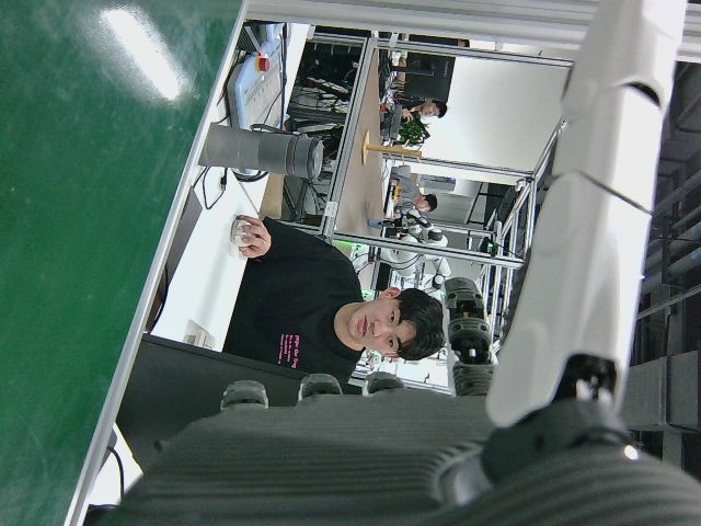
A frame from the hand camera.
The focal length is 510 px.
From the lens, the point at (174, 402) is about 55.9 cm away.
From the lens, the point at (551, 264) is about 8.1 cm away.
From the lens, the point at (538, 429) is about 7.4 cm away.
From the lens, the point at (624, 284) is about 7.6 cm away.
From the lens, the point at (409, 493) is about 7.7 cm away.
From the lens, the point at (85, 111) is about 22.9 cm away.
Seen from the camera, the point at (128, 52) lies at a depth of 25.3 cm.
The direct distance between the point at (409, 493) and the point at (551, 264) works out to 4.2 cm.
